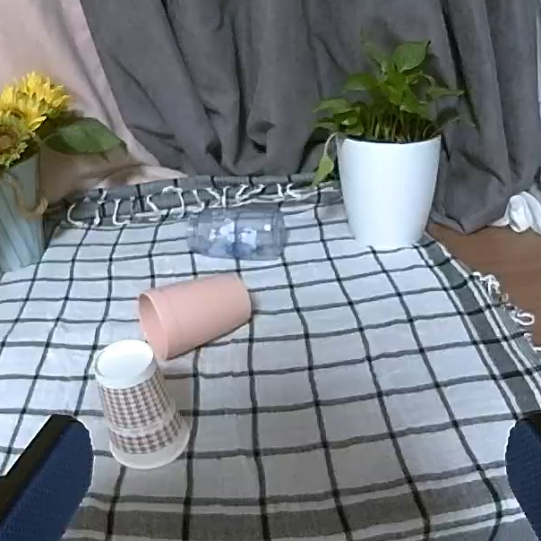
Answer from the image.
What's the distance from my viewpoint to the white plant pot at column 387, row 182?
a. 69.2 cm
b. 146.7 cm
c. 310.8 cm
a. 69.2 cm
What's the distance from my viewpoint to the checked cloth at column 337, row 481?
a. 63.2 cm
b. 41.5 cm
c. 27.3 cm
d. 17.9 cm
b. 41.5 cm
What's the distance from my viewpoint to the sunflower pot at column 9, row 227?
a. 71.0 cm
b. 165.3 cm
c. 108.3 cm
a. 71.0 cm
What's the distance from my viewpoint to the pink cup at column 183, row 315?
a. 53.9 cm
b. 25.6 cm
a. 53.9 cm
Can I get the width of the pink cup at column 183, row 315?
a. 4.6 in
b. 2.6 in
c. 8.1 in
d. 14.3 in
b. 2.6 in
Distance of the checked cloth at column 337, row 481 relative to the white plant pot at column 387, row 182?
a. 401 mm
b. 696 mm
a. 401 mm
